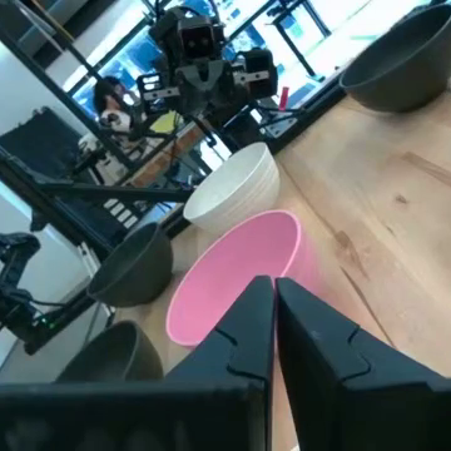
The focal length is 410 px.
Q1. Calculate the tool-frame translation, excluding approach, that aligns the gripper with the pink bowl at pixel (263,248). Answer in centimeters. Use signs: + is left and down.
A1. -0.7, 10.6

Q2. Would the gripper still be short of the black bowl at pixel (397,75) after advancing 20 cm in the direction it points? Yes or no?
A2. yes

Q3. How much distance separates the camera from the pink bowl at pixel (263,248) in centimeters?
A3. 39.7

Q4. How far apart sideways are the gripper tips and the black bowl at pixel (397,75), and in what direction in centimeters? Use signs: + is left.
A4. -16.3

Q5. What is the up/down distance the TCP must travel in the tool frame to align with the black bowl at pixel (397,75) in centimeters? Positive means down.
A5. -5.2

